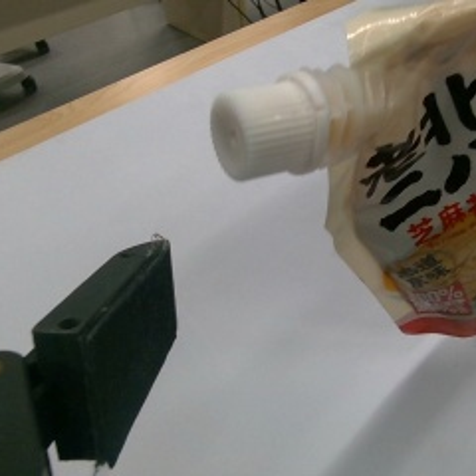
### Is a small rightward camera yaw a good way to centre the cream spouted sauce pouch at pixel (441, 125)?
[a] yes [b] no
a

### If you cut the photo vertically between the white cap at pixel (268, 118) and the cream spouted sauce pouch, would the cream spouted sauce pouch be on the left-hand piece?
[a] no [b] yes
a

